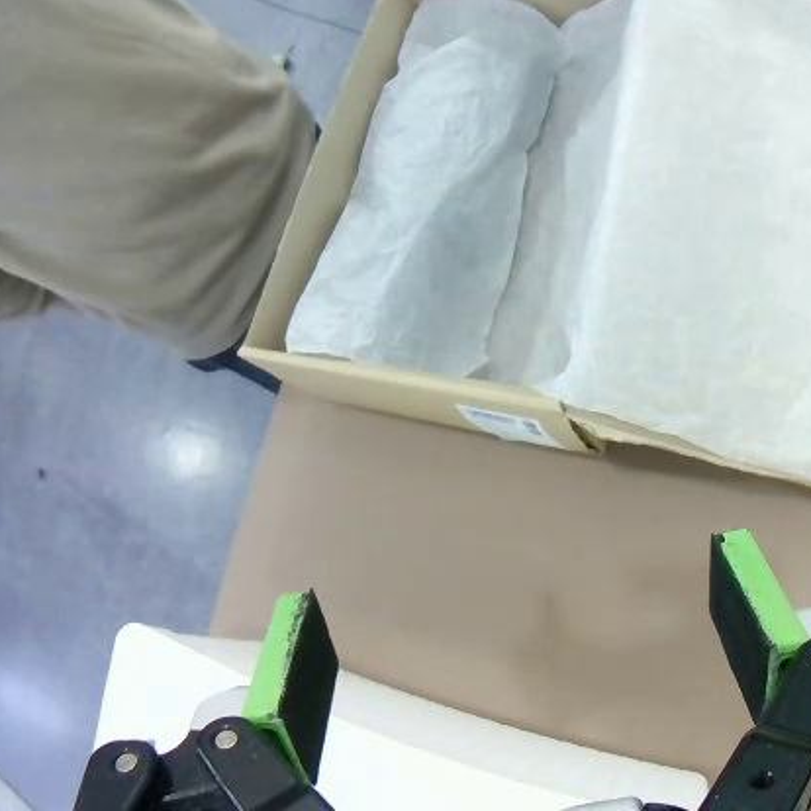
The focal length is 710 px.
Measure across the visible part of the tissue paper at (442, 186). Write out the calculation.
Actual size ≈ 12.1 cm
Edge pixels: (361, 164), (522, 208)
Size in the image = √((522 − 361)² + (208 − 164)²) = 167 px
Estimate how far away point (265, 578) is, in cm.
51.1
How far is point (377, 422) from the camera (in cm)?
51.9
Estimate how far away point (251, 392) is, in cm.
180.5
